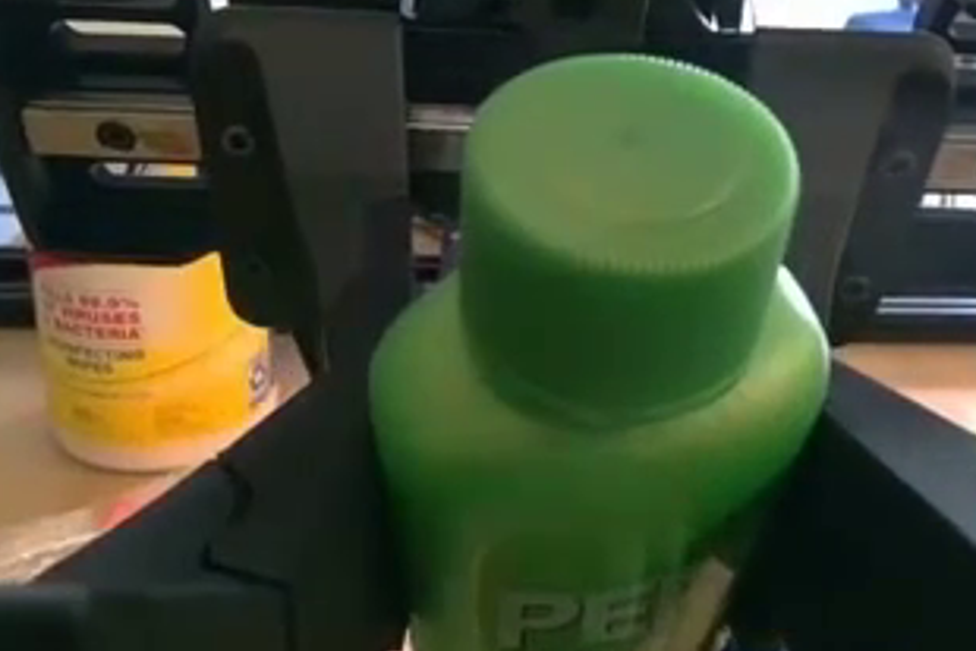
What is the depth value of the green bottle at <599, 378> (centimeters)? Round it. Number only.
7
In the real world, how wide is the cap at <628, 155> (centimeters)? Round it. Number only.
2
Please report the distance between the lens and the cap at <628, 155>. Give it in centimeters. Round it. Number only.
7
